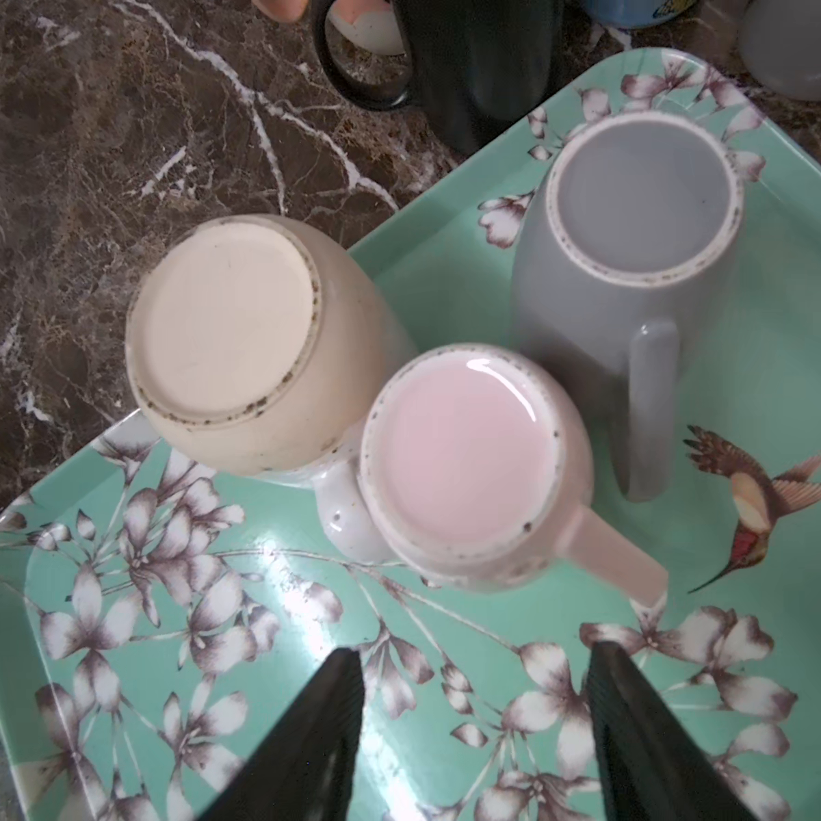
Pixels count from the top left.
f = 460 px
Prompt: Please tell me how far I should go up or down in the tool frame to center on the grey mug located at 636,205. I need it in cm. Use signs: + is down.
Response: -7.8

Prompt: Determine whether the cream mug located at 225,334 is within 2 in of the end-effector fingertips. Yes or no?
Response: No

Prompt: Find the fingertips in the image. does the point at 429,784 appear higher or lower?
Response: Lower

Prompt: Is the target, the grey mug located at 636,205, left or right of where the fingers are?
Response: right

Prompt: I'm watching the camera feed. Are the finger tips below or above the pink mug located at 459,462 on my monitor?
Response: Below

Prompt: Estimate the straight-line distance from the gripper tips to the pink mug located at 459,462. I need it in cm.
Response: 4.3

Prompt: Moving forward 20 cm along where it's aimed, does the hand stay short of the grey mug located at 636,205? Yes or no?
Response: No

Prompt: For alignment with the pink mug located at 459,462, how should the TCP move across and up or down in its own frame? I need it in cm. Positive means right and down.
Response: [-0.4, -2.4]

